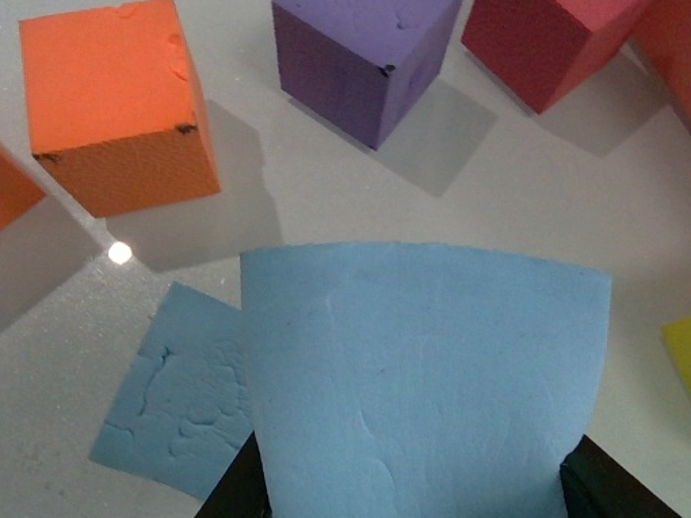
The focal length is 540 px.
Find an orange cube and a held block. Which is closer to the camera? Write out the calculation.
Orange cube: at (119, 102), depth ≈ 19.8 cm
Held block: at (423, 397), depth ≈ 7.6 cm
Depths: 7.6 < 19.8
Closer to the camera: held block
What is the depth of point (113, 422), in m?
0.164
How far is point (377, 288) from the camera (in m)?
0.079
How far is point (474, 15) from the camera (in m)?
0.266
